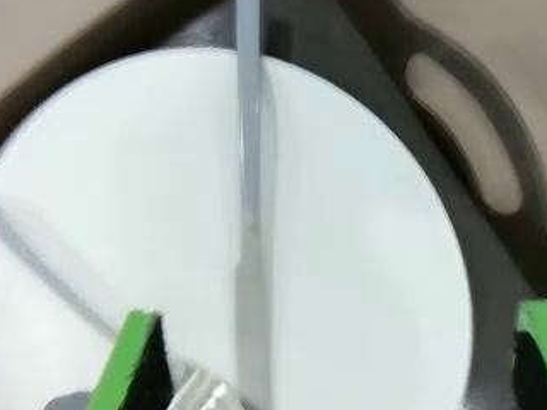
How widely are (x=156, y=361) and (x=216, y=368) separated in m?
0.149

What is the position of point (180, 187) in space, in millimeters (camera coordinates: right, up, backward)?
(-44, 8, -290)

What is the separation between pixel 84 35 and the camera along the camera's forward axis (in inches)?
11.25

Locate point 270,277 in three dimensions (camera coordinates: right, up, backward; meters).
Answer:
(-0.001, -0.033, -0.282)

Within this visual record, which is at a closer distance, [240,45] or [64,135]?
[240,45]

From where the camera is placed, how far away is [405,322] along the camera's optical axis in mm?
266

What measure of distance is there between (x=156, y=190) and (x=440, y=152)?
0.135m

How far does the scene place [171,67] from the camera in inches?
11.17

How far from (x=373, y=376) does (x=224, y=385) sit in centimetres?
7.0

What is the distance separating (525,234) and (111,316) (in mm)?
198

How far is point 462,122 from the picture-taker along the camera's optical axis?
28.3 cm

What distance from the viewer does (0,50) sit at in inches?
12.95

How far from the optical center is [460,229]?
0.922 ft

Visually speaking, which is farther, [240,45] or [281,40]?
[281,40]

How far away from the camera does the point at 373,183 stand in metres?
0.268

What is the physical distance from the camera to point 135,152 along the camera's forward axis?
0.958ft
